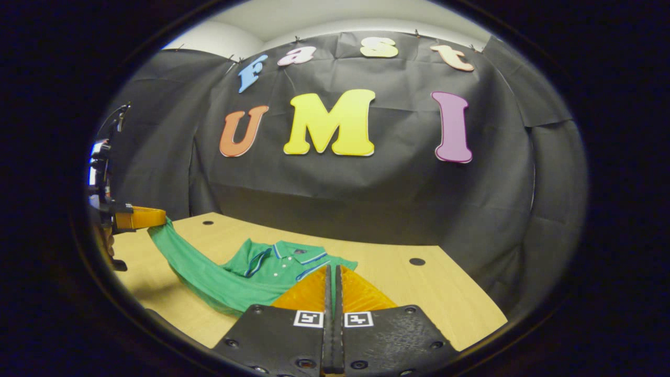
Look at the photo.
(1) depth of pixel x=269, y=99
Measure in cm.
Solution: 66.8
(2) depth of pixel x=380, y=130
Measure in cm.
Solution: 52.4
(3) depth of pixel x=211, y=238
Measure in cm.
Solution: 46.7
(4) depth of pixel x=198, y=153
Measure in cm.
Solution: 73.8
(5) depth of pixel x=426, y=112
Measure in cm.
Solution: 46.7
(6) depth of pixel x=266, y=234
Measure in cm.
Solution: 59.2
